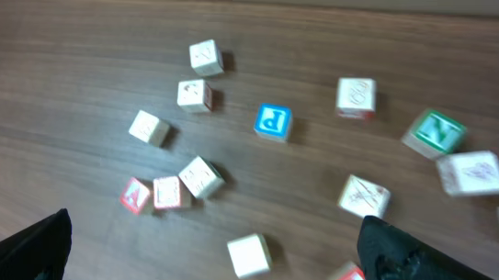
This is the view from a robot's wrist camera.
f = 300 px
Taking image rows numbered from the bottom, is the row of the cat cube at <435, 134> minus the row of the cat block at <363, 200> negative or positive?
positive
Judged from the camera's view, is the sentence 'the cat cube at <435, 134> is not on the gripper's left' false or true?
true
